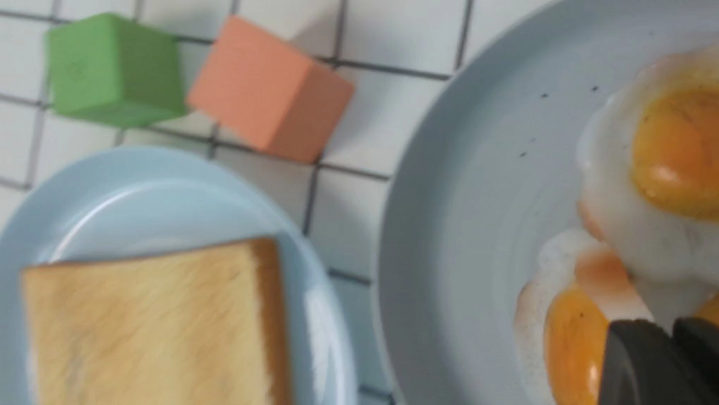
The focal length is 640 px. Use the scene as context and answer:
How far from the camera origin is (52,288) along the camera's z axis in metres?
0.267

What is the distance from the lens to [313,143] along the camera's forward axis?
9.14 inches

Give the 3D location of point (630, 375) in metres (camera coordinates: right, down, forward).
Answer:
(0.040, 0.025, 0.090)

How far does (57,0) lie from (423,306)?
21.1 cm

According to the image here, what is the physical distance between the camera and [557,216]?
7.89 inches

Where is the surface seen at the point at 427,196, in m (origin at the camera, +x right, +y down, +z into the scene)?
(0.023, -0.002, 0.214)

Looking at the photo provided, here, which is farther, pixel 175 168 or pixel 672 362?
pixel 175 168

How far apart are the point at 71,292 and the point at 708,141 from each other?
23.6 cm

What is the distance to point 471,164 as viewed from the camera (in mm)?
211

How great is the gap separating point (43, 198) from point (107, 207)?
26 millimetres

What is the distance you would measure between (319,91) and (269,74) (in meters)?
0.018

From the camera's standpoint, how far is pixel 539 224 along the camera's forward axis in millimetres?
203

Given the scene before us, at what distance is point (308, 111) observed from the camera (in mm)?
218

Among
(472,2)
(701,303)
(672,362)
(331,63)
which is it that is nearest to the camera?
(672,362)

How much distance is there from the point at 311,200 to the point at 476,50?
0.265 ft

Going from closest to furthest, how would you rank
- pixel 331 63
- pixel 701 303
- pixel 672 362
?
pixel 672 362
pixel 701 303
pixel 331 63

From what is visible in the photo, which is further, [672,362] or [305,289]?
[305,289]

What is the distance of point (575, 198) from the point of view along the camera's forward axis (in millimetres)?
198

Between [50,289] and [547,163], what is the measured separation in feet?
0.662

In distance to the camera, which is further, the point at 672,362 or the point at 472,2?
the point at 472,2

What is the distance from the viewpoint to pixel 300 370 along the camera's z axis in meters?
0.233

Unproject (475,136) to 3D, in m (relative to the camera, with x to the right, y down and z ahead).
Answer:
(0.038, -0.022, 0.209)

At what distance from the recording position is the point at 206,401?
0.230m
